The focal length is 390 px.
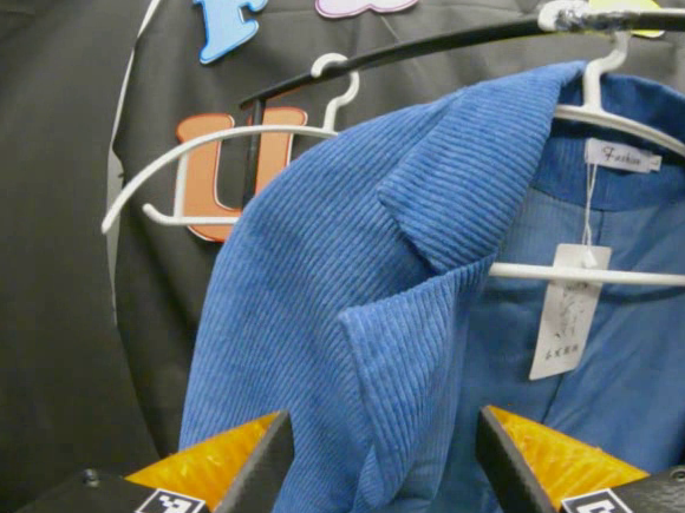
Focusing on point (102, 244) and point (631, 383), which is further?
point (102, 244)

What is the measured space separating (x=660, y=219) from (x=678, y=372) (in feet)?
0.36

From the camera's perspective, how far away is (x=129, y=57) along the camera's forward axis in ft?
2.22

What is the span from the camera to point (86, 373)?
68.8cm

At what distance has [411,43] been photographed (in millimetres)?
237

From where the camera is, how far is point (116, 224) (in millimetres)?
770

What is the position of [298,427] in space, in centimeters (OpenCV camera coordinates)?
(-2.7, 10.5, 18.6)

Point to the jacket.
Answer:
(395,294)

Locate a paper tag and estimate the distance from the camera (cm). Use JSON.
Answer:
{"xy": [567, 310], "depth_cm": 17.9}

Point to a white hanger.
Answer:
[647, 278]

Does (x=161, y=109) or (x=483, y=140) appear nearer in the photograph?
(x=483, y=140)

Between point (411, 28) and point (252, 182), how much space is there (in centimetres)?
46.0

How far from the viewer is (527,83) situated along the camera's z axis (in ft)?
0.45

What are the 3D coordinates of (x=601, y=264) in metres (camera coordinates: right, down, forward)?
(0.140, 0.006, 0.171)

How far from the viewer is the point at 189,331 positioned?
31.43 inches

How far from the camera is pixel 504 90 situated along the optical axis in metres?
0.14

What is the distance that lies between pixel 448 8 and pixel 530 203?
647 millimetres

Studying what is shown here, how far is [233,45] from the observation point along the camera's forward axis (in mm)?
663

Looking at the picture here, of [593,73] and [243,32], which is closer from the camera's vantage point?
[593,73]
